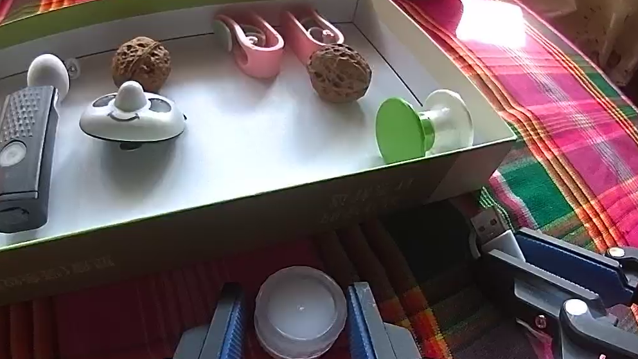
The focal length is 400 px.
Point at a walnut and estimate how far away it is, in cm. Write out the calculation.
Pixel: (339, 74)
Edges: (311, 81), (368, 64)
Apparent span = √((368 - 311)² + (81 - 64)²) = 59 px
True span ≈ 2.8 cm
Distance = focal length × true span / apparent span = 400 × 2.8 / 59 = 19.0 cm
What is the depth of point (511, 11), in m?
0.341
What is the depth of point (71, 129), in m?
0.163
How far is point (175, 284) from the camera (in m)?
0.128
